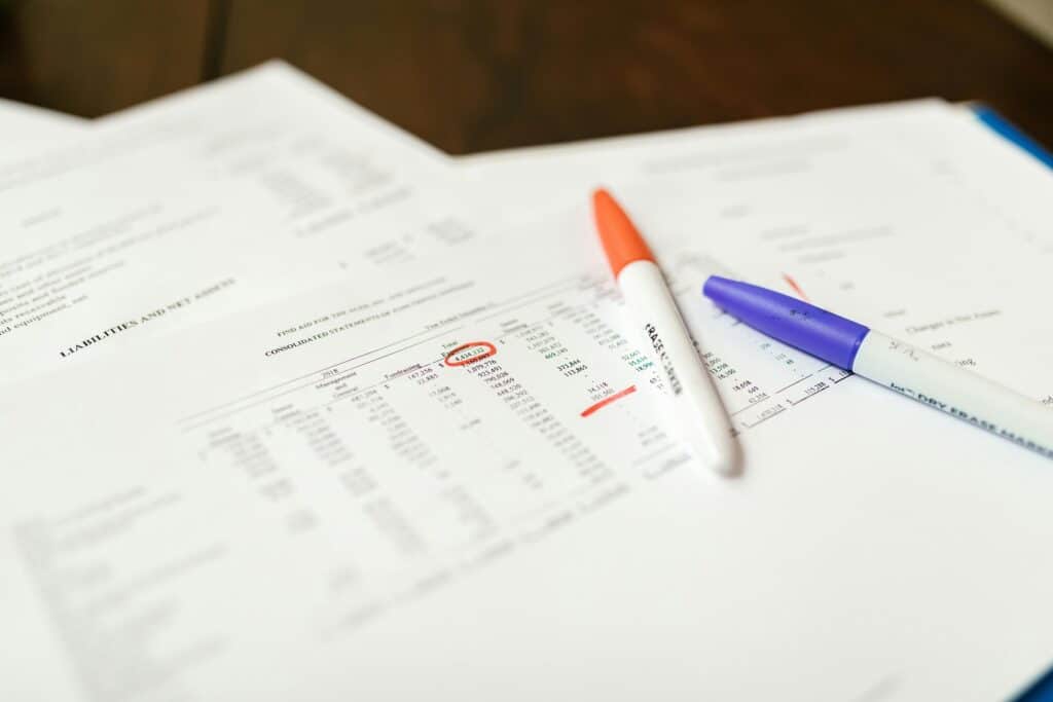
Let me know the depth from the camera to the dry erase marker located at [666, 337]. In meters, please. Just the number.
0.378
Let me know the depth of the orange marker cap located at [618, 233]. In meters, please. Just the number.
0.412
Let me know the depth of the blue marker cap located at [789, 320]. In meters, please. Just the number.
0.382
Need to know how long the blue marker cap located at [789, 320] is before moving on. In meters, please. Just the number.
0.045
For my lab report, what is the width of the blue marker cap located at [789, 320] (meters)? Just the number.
0.012
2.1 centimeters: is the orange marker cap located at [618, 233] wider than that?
No
